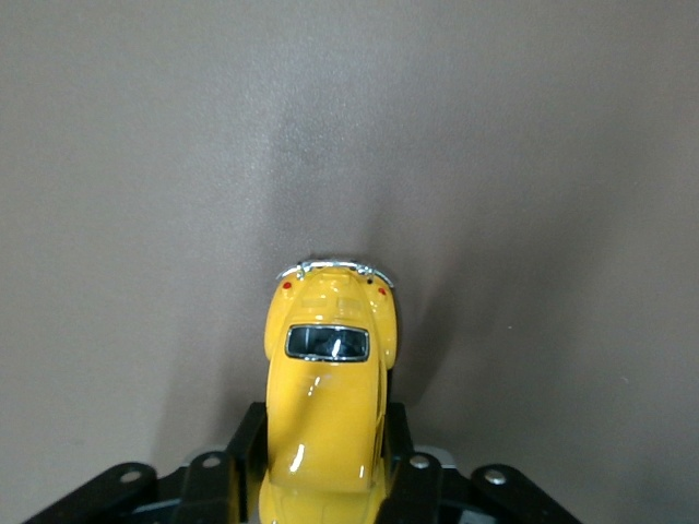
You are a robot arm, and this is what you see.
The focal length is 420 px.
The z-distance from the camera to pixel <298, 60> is 15 cm.
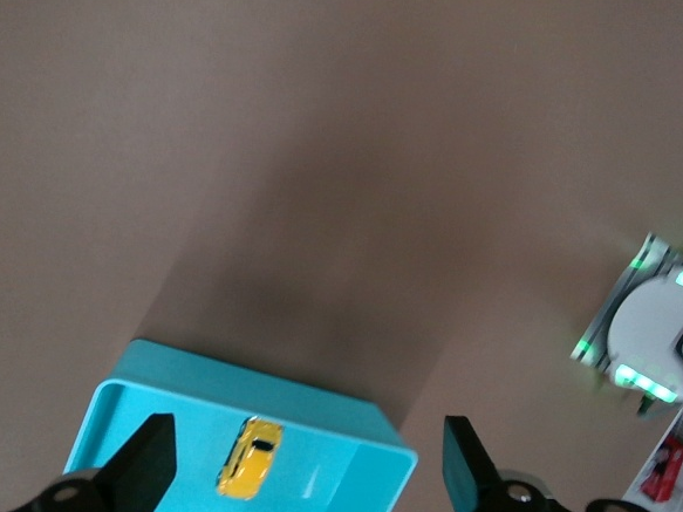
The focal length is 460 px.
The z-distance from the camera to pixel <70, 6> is 38 cm.
